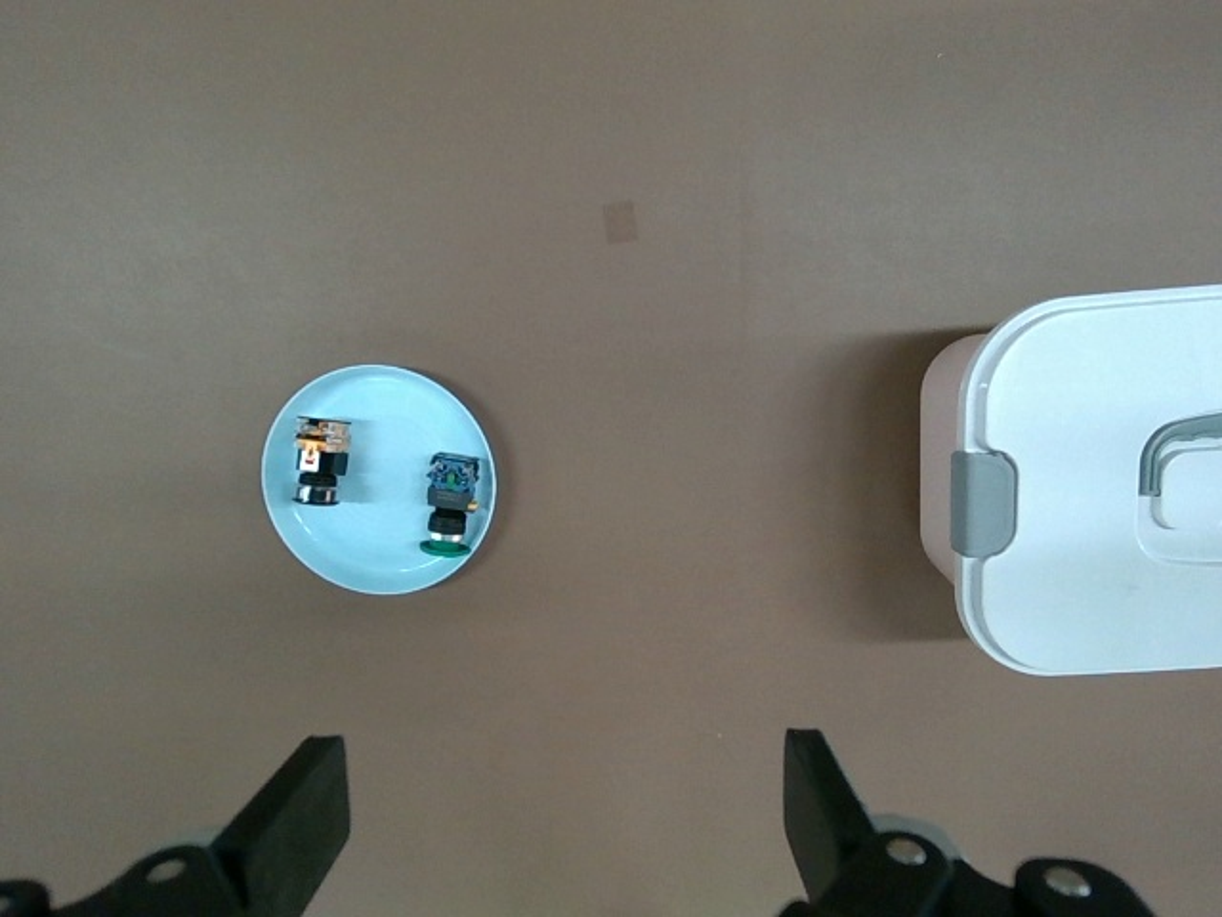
Between the white container seen at (1072, 421) and the light blue plate seen at (358, 543), the object deeper in the scene is the light blue plate.
The light blue plate seen at (358, 543) measures 0.183 meters across.
The real-world distance between the white container seen at (1072, 421) and the light blue plate seen at (358, 543) is approximately 0.522 meters.
